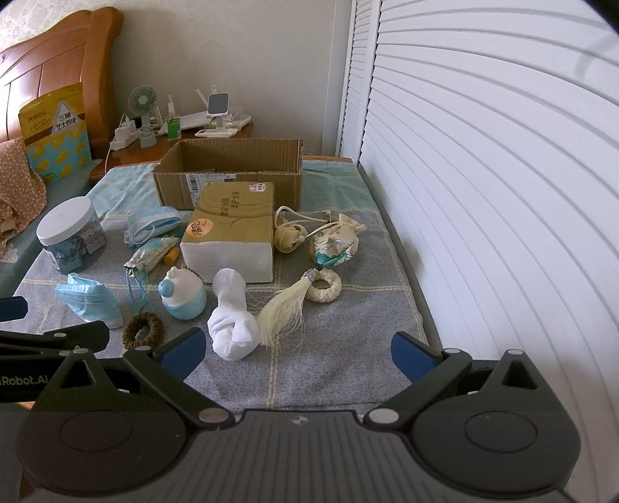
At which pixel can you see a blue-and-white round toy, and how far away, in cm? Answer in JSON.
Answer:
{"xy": [181, 296], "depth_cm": 25.2}

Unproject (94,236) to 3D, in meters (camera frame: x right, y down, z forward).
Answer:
(-0.293, -0.043, 0.336)

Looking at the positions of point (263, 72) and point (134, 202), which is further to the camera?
point (263, 72)

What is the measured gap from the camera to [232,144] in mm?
474

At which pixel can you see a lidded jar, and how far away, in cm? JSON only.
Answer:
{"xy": [71, 236], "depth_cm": 28.9}

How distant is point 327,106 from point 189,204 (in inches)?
31.27

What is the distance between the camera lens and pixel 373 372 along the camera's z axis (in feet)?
0.794

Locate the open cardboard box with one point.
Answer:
[228, 170]

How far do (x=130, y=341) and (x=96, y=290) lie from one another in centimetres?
6.1

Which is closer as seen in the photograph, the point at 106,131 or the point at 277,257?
the point at 277,257

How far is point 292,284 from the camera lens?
12.52 inches

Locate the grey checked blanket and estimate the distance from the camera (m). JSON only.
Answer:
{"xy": [341, 371], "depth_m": 0.243}

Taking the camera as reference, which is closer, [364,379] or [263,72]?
[364,379]

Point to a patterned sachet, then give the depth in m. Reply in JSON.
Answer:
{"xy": [149, 255], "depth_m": 0.313}

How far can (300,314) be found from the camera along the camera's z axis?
0.285 meters

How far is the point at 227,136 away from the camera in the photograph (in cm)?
79.4

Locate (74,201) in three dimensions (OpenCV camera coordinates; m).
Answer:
(-0.334, -0.097, 0.325)

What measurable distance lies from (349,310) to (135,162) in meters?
0.765

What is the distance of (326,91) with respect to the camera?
3.054 ft

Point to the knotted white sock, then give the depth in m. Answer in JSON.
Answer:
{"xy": [231, 321], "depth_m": 0.243}

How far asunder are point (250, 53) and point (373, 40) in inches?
23.51

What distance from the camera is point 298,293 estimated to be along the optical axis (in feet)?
0.937

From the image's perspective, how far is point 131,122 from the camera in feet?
2.619
